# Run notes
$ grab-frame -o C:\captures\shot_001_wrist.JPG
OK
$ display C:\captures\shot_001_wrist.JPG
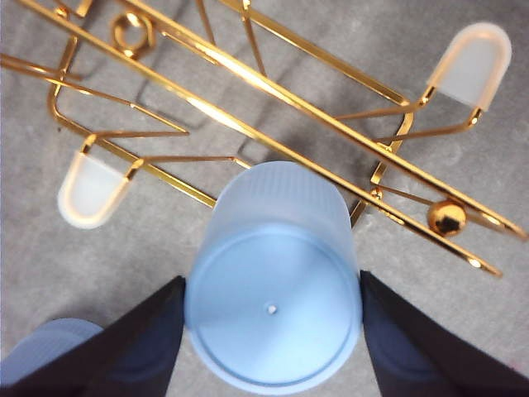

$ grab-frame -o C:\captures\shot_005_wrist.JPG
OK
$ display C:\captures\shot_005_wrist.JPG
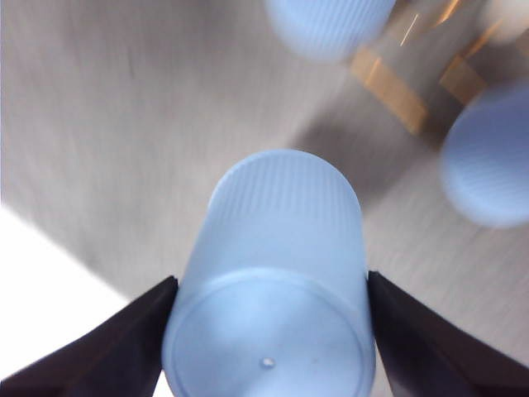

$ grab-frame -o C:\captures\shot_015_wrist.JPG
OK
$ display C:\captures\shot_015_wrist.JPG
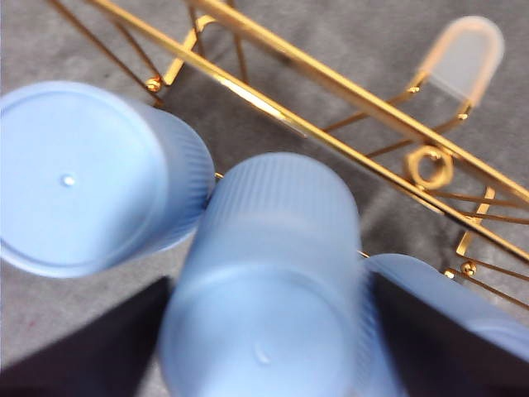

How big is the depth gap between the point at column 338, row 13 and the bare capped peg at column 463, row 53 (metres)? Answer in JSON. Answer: {"result_m": 0.139}
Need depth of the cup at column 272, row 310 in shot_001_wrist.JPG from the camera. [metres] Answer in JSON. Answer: {"result_m": 0.118}
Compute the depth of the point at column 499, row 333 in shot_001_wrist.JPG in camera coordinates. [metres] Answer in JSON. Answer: {"result_m": 0.276}
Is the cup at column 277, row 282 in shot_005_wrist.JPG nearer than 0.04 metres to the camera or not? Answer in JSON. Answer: {"result": false}
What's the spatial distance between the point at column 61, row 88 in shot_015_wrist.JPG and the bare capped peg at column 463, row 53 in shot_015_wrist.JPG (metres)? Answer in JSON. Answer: {"result_m": 0.117}
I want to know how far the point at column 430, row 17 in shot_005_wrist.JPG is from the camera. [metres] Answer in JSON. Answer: {"result_m": 0.270}
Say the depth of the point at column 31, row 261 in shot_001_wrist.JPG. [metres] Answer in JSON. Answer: {"result_m": 0.281}
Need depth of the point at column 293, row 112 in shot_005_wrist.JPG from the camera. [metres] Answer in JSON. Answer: {"result_m": 0.285}
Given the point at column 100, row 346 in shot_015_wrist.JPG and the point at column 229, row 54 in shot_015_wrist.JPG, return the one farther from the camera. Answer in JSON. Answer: {"result": "point at column 229, row 54 in shot_015_wrist.JPG"}
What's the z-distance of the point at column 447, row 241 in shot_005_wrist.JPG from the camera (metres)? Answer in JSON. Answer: {"result_m": 0.298}
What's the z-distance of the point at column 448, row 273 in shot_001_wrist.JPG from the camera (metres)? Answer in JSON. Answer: {"result_m": 0.271}
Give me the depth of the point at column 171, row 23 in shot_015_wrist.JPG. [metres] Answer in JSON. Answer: {"result_m": 0.247}
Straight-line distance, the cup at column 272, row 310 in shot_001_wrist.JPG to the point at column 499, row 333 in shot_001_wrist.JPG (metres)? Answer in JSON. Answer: {"result_m": 0.239}
